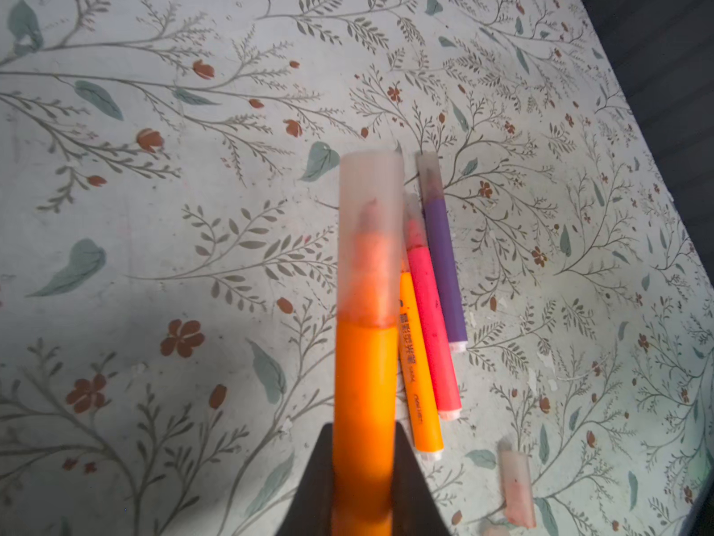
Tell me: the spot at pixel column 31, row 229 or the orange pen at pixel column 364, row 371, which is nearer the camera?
The orange pen at pixel column 364, row 371 is the nearer one.
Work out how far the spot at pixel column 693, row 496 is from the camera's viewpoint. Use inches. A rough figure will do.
Its depth is about 11 in.
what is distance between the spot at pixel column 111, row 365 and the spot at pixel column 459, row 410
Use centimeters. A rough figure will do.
That's roughly 17 cm.
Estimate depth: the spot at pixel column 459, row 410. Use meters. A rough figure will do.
About 0.17 m.
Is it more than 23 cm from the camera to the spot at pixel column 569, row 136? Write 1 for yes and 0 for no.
1
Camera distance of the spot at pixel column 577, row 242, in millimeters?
Around 300 mm.
